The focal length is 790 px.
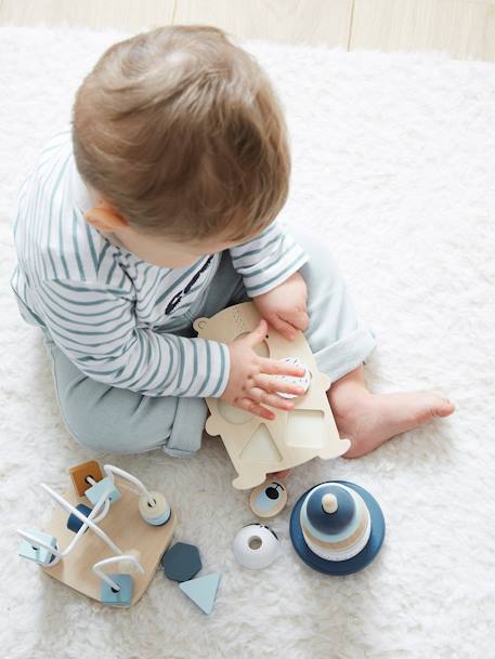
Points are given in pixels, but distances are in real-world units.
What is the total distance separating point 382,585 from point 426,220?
0.48 metres

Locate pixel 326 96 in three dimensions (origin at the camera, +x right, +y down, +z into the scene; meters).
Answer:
(0.11, -0.33, 1.14)

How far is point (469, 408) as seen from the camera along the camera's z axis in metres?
0.98

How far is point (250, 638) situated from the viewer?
88 cm

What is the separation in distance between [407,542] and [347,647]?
0.14 m

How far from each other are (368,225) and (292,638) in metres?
0.53

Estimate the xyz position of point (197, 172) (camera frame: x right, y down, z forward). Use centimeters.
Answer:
(-4, -11, 58)

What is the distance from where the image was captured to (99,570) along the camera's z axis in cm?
83

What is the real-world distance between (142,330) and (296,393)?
0.19 metres

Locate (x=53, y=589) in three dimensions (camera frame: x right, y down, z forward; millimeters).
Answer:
(-222, 297, 908)

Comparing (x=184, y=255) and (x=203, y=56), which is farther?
(x=184, y=255)

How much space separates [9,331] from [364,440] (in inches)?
18.7

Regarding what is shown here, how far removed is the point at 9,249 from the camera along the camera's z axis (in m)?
1.07

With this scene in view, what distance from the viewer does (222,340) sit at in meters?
0.93

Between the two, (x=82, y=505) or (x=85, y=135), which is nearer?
(x=85, y=135)

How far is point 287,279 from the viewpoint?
0.93 meters

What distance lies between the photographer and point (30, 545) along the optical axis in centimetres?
86

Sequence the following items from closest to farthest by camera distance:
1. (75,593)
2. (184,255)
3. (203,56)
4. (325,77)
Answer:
1. (203,56)
2. (184,255)
3. (75,593)
4. (325,77)

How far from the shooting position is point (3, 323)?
103cm

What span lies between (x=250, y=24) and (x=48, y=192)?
0.60m

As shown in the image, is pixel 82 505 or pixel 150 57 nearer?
pixel 150 57

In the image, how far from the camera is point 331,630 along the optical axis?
88 cm

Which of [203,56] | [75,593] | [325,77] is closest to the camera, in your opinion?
[203,56]
